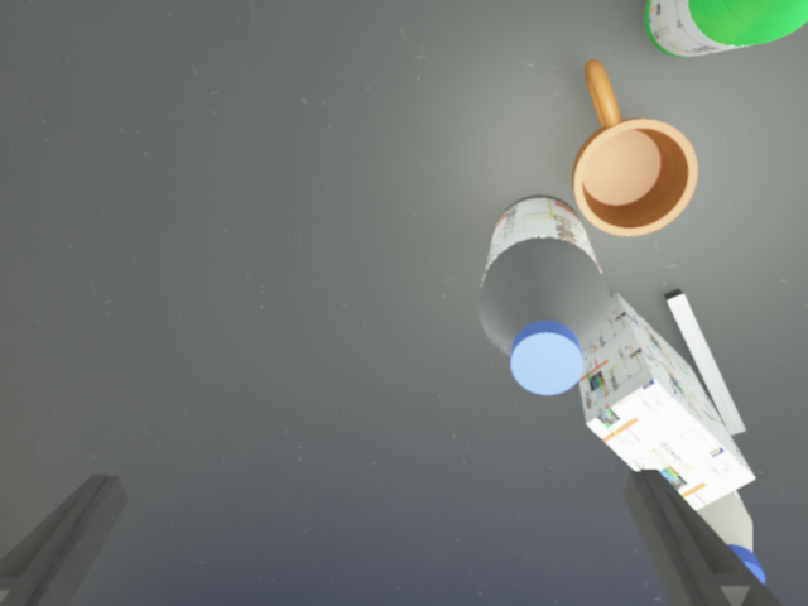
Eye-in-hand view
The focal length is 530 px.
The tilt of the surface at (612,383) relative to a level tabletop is 90°.
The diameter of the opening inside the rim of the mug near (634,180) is 6 cm.
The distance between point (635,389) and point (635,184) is 16 cm.
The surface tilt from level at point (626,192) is 0°.
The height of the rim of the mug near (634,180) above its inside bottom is 6 cm.
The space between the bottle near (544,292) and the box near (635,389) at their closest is 4 cm.
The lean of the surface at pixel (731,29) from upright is 24°.
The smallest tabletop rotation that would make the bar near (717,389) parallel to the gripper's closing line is 61°.
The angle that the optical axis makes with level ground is 65°.
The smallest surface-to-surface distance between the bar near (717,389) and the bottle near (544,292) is 7 cm.
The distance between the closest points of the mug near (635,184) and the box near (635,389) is 6 cm.
